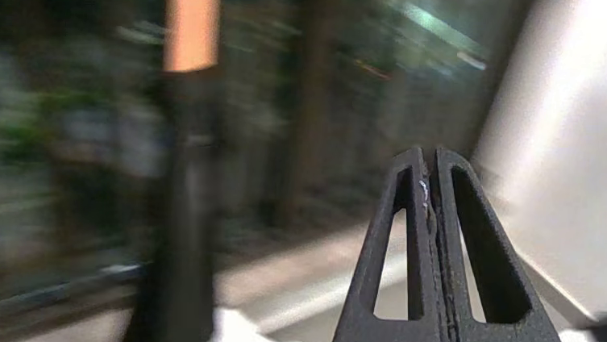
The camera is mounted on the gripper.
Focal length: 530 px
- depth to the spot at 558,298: 1.78 m
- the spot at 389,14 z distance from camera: 1.16 m
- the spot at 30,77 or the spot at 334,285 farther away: the spot at 334,285
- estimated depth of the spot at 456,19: 1.28 m
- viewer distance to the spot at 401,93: 1.33 m
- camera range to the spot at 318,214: 1.42 m
